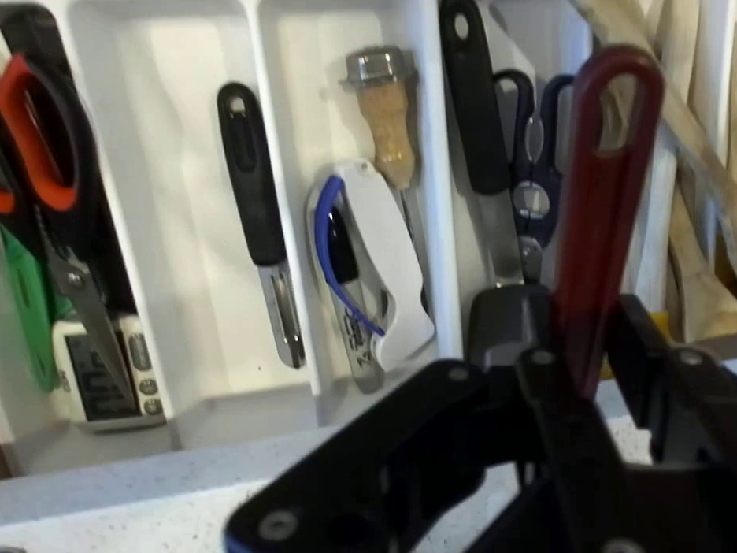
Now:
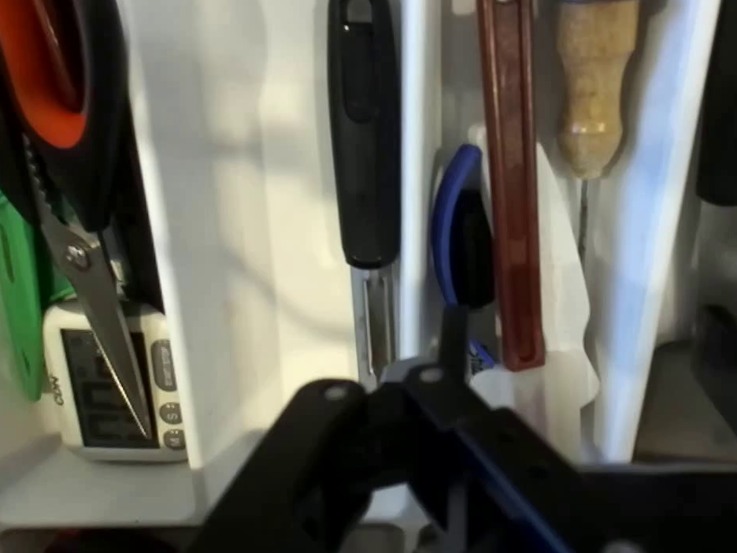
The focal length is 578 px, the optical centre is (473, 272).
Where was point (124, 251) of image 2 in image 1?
[102, 276]
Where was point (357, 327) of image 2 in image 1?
[269, 309]
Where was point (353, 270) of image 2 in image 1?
[260, 269]
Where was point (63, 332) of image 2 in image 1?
[66, 337]
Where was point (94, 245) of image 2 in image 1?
[86, 271]
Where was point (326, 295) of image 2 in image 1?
[243, 289]
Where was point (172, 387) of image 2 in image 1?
[147, 367]
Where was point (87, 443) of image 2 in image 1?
[89, 419]
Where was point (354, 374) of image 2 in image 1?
[272, 344]
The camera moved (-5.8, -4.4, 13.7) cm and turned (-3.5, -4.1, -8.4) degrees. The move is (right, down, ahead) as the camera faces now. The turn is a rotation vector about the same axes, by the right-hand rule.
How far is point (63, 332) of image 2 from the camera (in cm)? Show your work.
Same point in image 1: (66, 337)
Lens distortion: small
Without the rotation = (66, 337) rotated by (3.5, 4.1, 8.4) degrees = (123, 245)
Disparity in y = 245 − 332 = -87 px
Pixels from centre = 245 − 272 = -27 px
Depth = (focal length × move down − pixels from centre × move ahead) ÷ disparity = (578 × (-4.4) − (-27) × 13.7) ÷ (-87) = (-2543.2 − (-369.9)) ÷ (-87) = -2173.3 ÷ (-87) = 25.0 cm
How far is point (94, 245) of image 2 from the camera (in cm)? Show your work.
Same point in image 1: (86, 271)
Lens distortion: small
Without the rotation = (86, 271) rotated by (3.5, 4.1, 8.4) degrees = (148, 185)
Disparity in y = 185 − 245 = -60 px
Pixels from centre = 185 − 272 = -87 px
Depth = (focal length × move down − pixels from centre × move ahead) ÷ disparity = (578 × (-4.4) − (-87) × 13.7) ÷ (-60) = (-2543.2 − (-1191.9)) ÷ (-60) = -1351.3 ÷ (-60) = 22.5 cm
